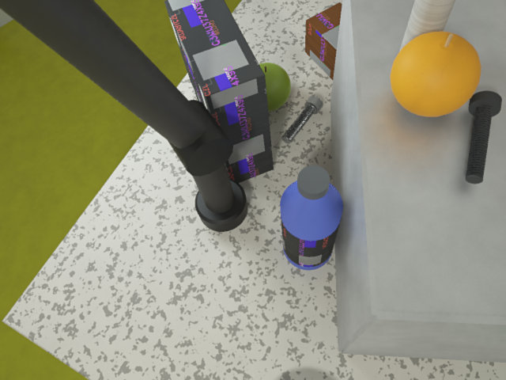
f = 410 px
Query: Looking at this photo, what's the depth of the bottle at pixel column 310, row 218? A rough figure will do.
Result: The camera is 405 millimetres from the bottle at pixel column 310, row 218.
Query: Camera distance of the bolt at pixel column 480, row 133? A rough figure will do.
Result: About 311 millimetres from the camera.
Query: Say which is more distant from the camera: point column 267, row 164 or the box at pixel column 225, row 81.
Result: Looks like point column 267, row 164.
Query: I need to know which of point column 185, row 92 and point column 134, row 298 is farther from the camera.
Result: Probably point column 185, row 92.
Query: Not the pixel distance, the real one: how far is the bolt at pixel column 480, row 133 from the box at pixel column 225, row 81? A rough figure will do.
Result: Around 243 millimetres, point to point.
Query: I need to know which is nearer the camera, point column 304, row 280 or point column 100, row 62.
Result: That's point column 100, row 62.
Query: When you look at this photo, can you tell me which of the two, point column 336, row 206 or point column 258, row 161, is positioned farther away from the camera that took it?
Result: Point column 258, row 161 is further.
